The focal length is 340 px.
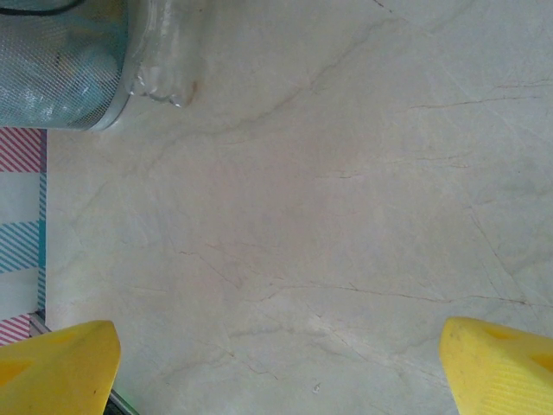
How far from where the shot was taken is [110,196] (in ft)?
1.412

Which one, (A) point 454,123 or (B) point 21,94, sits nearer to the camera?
(A) point 454,123

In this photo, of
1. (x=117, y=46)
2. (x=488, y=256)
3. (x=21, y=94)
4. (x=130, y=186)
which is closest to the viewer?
(x=488, y=256)

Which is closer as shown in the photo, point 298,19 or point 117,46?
point 298,19

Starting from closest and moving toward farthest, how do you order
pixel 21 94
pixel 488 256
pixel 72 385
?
pixel 72 385 → pixel 488 256 → pixel 21 94

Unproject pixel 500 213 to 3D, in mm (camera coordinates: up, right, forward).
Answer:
(-2, 127, 188)

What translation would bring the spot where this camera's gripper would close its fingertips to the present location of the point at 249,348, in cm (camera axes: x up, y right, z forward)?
(-9.1, -2.2, 21.3)

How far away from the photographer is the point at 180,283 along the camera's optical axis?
14.07 inches

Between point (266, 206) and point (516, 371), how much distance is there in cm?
22.7

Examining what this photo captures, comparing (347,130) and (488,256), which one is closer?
(488,256)

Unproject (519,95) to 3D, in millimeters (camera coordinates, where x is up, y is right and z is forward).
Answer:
(60, 132, 179)

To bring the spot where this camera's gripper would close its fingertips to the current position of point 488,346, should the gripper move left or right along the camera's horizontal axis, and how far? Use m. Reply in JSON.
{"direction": "right", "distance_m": 0.046}

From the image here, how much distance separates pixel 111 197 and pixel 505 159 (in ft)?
1.354

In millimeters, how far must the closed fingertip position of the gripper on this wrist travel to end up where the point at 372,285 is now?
158

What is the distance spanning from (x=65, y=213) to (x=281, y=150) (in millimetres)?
403

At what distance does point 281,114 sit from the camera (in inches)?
10.62

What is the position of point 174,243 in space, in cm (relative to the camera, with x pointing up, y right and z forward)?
(-3.7, -10.4, 35.9)

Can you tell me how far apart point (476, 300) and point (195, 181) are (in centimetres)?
25.1

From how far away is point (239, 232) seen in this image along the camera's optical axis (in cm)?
30.4

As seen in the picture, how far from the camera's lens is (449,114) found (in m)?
0.200

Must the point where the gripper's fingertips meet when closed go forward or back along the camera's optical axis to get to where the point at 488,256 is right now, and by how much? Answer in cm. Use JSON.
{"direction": "forward", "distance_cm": 10.0}

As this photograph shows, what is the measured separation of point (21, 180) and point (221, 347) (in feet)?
1.591

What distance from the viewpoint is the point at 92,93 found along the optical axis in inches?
14.42

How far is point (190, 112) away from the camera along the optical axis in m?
0.332

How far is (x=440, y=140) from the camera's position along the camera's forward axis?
0.203 metres

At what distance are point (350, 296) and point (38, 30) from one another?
0.345 meters

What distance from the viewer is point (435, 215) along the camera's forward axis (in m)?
0.208
